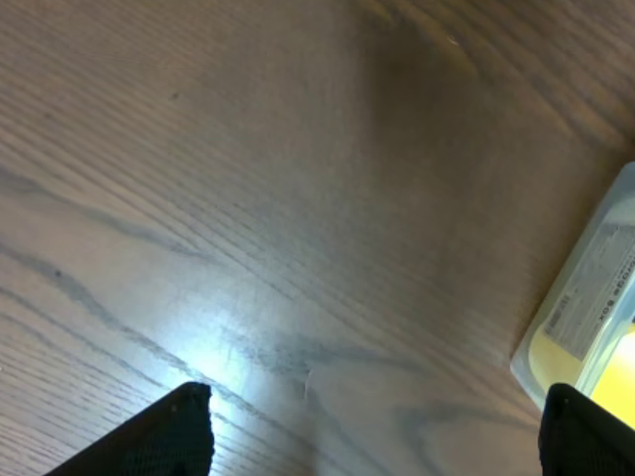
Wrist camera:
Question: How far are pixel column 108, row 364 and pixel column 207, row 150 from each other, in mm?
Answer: 145 mm

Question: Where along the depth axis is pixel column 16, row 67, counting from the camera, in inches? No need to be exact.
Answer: 12 in

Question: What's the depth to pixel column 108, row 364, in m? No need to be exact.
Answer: 0.32 m

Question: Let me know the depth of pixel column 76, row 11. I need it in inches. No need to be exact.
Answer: 12 in

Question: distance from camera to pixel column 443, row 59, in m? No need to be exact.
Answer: 0.30 m

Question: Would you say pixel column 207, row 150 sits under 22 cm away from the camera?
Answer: no

